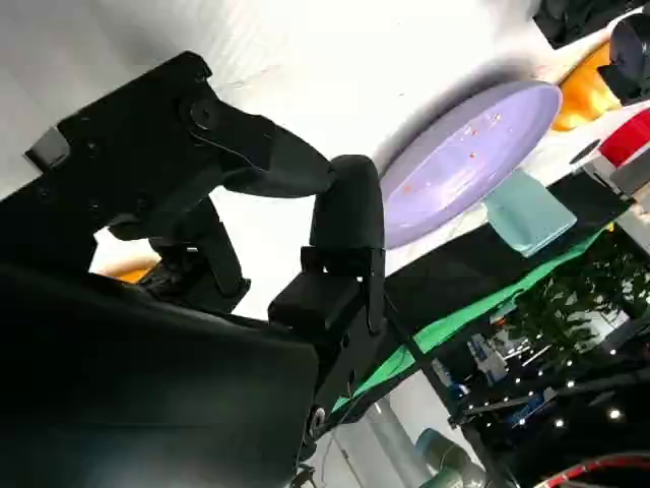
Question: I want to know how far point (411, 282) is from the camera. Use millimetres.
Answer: 948

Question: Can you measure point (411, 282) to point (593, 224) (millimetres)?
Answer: 492

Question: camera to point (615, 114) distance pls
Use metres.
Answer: 0.562

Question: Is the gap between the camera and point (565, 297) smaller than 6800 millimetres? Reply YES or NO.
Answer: YES

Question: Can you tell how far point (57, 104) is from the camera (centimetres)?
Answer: 13.4

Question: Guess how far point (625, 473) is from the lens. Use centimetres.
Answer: 415.1

